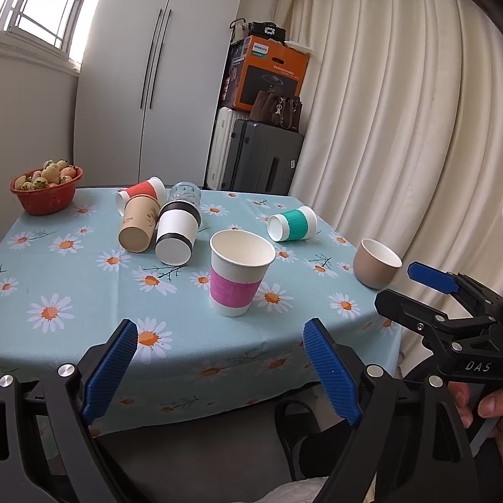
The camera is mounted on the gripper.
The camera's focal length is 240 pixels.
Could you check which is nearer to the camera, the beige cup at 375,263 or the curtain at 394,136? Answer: beige cup
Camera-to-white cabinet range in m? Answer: 1.273
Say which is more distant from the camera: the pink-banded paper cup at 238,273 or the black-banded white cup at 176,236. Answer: black-banded white cup
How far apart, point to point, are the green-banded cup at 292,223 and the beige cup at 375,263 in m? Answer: 0.183
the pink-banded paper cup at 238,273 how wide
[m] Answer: 0.063
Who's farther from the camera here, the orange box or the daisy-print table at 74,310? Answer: orange box
